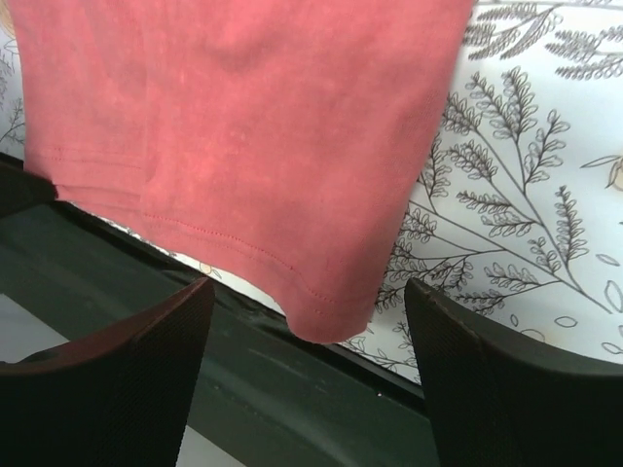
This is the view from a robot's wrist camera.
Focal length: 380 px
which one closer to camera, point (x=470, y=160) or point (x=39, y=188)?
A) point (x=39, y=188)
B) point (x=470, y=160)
B
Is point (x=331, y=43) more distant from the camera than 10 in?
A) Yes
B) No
B
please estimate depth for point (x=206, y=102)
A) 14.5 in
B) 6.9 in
B
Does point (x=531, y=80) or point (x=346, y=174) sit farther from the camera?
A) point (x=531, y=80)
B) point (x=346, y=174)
B
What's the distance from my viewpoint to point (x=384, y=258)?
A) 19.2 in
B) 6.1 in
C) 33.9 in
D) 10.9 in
B
